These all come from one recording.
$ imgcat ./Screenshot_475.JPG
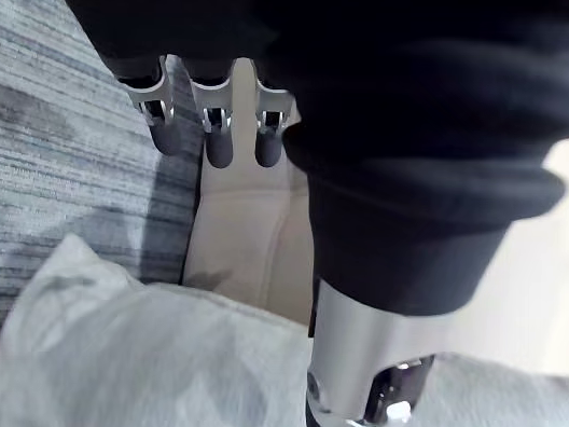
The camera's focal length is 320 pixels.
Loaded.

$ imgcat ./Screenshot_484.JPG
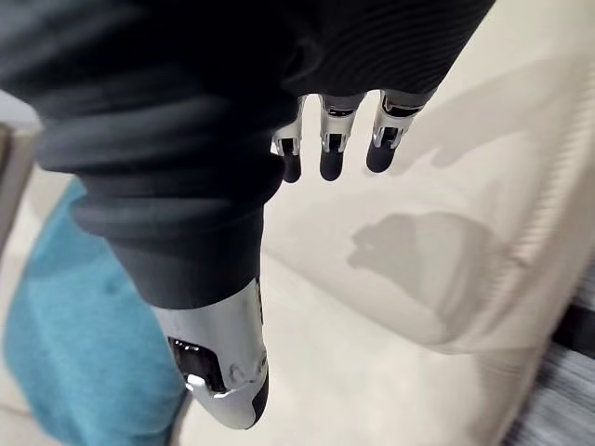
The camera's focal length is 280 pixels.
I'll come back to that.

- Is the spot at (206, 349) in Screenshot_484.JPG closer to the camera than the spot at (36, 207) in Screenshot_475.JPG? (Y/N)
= Y
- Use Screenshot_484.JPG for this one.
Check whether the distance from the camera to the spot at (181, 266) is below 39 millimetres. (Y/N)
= N
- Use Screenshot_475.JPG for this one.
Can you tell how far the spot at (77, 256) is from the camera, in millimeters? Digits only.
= 350
